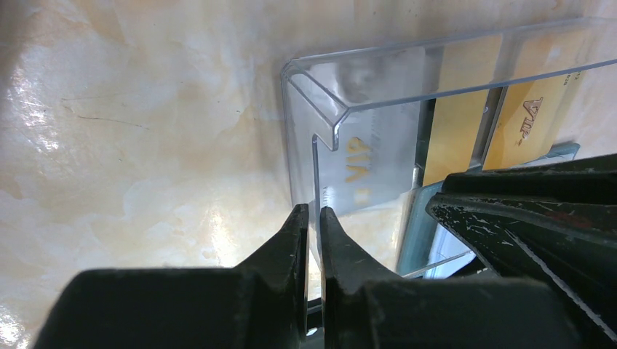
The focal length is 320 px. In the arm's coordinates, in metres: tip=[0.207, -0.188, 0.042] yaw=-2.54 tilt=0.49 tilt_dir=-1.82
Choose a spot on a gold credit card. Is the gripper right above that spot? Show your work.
Gold credit card: pixel (536, 101)
Going straight down, the gripper lands at: (292, 181)
Offset right in the image ~ 0.151 m
Offset up in the image ~ 0.034 m
Image right, in the arm's axes = (cos(yaw), sin(yaw)) = (cos(-2.54), sin(-2.54)) = (-0.824, -0.566)
Image up, in the arm's axes = (-sin(yaw), cos(yaw)) = (0.566, -0.824)
Move = offset right * image right + offset up * image up = 0.151 * (-0.824, -0.566) + 0.034 * (0.566, -0.824) = (-0.105, -0.113) m
Target = tip + move = (0.207, -0.188) + (-0.105, -0.113) = (0.102, -0.301) m
Distance to move = sqrt((-0.105)**2 + (-0.113)**2) = 0.154 m
Lined up (within 0.02 m)? 0.154 >= 0.02, so no
